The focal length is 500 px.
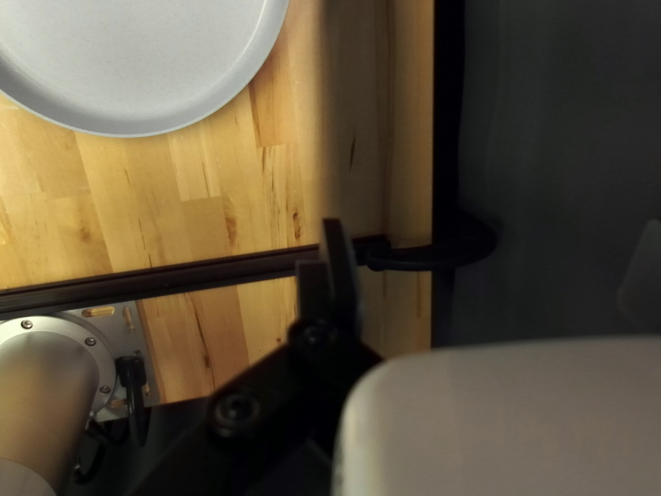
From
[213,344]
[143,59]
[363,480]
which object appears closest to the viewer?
[363,480]

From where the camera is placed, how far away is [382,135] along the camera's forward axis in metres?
0.430

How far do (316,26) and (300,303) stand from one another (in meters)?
0.323

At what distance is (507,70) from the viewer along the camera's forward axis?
45.1 centimetres

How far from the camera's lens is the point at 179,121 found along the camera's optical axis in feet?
1.228

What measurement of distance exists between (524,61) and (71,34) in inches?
14.12

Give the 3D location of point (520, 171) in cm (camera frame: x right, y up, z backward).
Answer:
(16.6, 6.8, -45.9)

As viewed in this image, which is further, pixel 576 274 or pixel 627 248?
pixel 576 274

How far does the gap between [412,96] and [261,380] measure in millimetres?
365

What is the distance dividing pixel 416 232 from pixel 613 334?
0.168 m

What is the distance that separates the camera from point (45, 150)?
0.376m

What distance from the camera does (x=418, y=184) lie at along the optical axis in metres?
0.446

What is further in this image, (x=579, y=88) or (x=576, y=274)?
(x=576, y=274)

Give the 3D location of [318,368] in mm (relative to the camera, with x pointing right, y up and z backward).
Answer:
(-2, -23, -95)

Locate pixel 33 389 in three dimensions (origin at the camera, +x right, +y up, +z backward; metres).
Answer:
(-0.222, -0.106, -0.354)

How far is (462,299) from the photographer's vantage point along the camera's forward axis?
1.923 ft

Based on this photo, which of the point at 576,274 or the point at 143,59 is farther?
the point at 576,274

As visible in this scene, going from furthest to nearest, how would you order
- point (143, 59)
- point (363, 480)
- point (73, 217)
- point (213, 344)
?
point (213, 344) > point (73, 217) > point (143, 59) > point (363, 480)

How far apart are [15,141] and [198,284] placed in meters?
0.184

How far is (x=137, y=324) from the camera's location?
447 millimetres

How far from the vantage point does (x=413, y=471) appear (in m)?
0.065

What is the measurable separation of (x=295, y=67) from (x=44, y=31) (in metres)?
0.185

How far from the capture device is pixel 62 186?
39.0 centimetres
